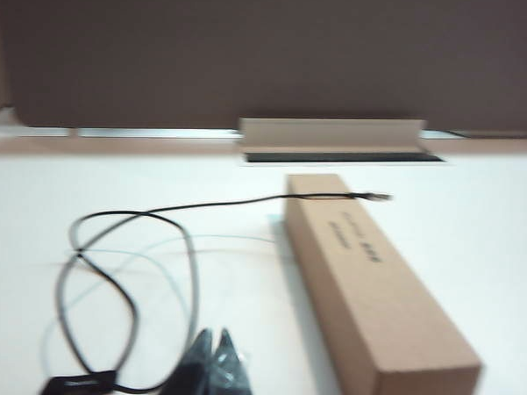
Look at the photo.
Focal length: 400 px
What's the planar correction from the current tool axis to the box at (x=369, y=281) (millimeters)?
Right 94 mm, down 129 mm.
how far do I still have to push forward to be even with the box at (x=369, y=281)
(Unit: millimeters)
163 mm.
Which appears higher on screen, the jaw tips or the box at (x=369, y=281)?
The box at (x=369, y=281).
